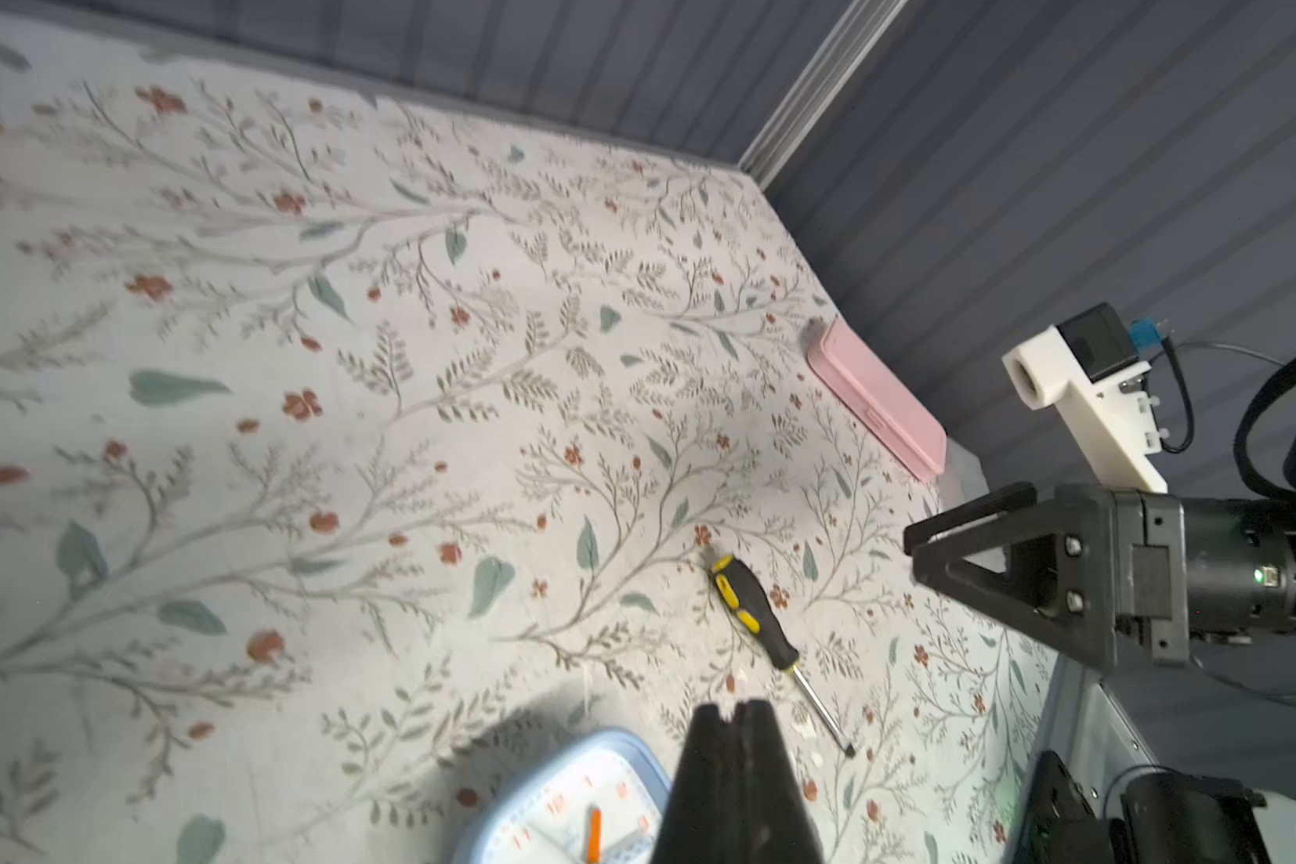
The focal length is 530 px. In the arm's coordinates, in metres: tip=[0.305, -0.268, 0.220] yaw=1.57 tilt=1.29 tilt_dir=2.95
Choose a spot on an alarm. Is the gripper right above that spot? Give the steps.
Alarm: pixel (544, 823)
Going straight down, the gripper lands at: (487, 852)
Gap right in the picture ~ 0.021 m
Gap up in the picture ~ 0.011 m
Picture right, in the arm's axes = (cos(yaw), sin(yaw)) = (cos(1.57), sin(1.57)) = (0.001, 1.000)
Picture up, in the arm's axes = (-sin(yaw), cos(yaw)) = (-1.000, 0.001)
Move = gap right * picture right + gap up * picture up = 0.021 * (0.001, 1.000) + 0.011 * (-1.000, 0.001) = (-0.011, 0.021) m
Goal = tip + move = (0.305, -0.268) + (-0.011, 0.021) = (0.294, -0.247) m
Distance to move = sqrt((-0.011)**2 + 0.021**2) = 0.024 m
Lined up (within 0.02 m)? 0.024 >= 0.02, so no
